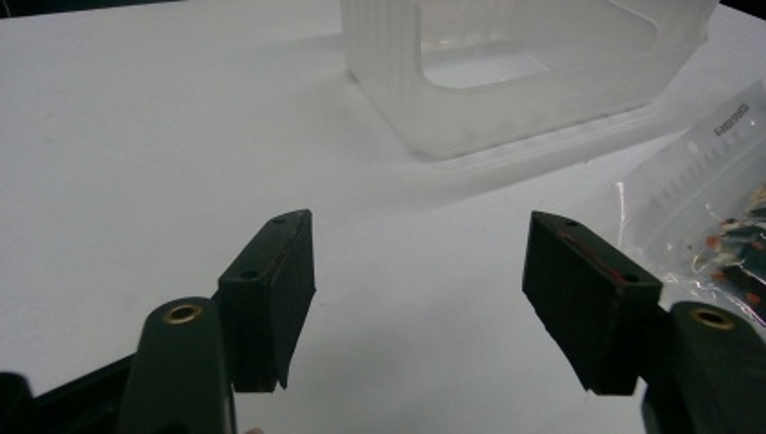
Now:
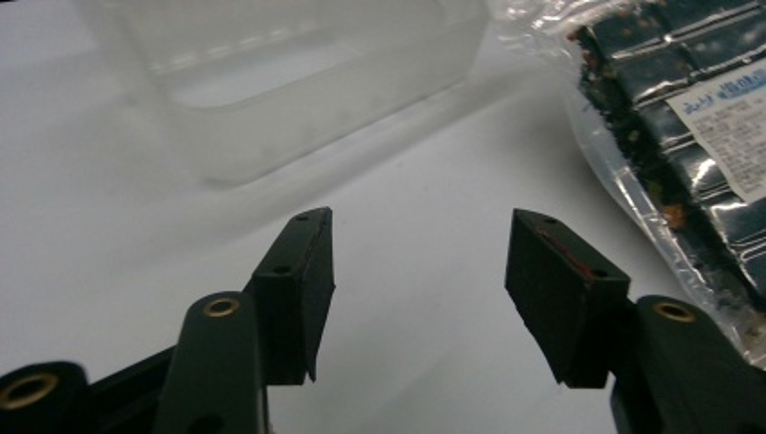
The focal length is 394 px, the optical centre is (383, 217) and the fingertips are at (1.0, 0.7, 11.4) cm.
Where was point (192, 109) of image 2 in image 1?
[434, 86]
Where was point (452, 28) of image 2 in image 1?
[656, 52]
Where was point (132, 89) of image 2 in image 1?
[355, 68]
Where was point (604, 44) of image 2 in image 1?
out of view
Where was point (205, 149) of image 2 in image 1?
[429, 123]
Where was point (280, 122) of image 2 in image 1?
[492, 112]
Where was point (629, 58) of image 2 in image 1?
out of view
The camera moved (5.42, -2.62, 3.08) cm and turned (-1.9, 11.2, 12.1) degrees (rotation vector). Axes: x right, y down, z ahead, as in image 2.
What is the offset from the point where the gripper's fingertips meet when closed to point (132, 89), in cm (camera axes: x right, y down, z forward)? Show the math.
Match in image 1: (355, 68)
Lens distortion: small
Without the rotation = (355, 68) rotated by (1.9, -11.2, -12.1) degrees = (241, 64)
Disparity in x = 241 - 132 = 109 px
Pixels from centre = 241 - 383 = -142 px
Depth = (focal length * move right - pixels from centre * move ahead) / disparity = (394 * 5.42 - (-142) * 3.08) / 109 = (2135.48 - (-437.36)) / 109 = 2572.84 / 109 = 23.6 cm
Right of the camera: about -15.2 cm
Down from the camera: about -7.8 cm
From the fingertips = (right, down, depth) - fingertips = (-15.2, -7.8, 23.6) - (1.0, 0.7, 11.4) = (-16.2, -8.5, 12.2) cm
Would closing now pinch that exact spot? no
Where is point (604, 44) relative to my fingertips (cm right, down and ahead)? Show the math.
Match in image 1: out of view, so can't triangulate
Depth by eye: about 20.2 cm
Right of the camera: about 11.5 cm
Down from the camera: about -9.0 cm
From the fingertips = (right, down, depth) - fingertips = (11.5, -9.0, 20.2) - (1.0, 0.7, 11.4) = (10.5, -9.7, 8.8) cm
Would closing now pinch that exact spot? no
